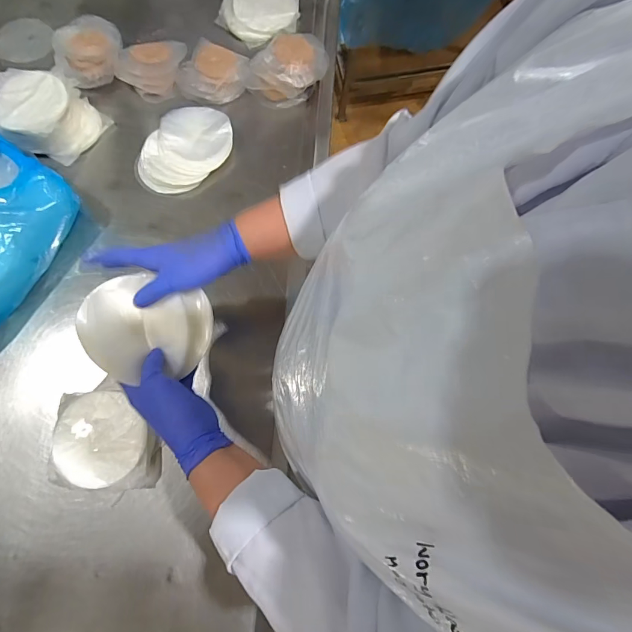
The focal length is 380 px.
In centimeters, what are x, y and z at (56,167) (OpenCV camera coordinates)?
(-46.9, -26.5, 63.4)

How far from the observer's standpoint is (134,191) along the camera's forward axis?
2.112 ft

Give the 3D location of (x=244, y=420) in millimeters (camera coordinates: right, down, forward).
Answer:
(-124, 172, 614)

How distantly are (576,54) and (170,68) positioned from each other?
72.6 centimetres

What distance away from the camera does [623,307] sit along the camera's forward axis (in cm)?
13.8

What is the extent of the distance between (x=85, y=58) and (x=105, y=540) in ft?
2.654

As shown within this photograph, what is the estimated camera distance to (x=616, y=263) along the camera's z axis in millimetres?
140

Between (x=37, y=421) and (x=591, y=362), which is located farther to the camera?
(x=37, y=421)

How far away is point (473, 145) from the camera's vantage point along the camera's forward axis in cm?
20.3

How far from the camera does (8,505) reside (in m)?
0.483

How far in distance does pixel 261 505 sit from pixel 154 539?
0.274m

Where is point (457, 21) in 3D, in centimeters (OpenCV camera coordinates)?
(45.6, -98.5, 135.0)

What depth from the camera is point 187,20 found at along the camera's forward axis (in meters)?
0.843

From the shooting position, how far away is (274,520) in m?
0.324

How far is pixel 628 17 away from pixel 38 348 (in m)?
0.701

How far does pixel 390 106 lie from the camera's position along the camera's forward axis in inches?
66.65

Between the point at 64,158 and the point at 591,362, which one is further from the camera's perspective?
the point at 64,158

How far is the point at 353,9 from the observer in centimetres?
116.3

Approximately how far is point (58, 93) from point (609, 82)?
76.6cm

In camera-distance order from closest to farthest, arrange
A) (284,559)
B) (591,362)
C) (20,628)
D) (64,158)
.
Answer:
(591,362), (284,559), (20,628), (64,158)

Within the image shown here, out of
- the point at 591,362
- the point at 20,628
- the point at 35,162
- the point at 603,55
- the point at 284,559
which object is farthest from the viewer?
the point at 35,162

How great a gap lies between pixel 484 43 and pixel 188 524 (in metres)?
0.602
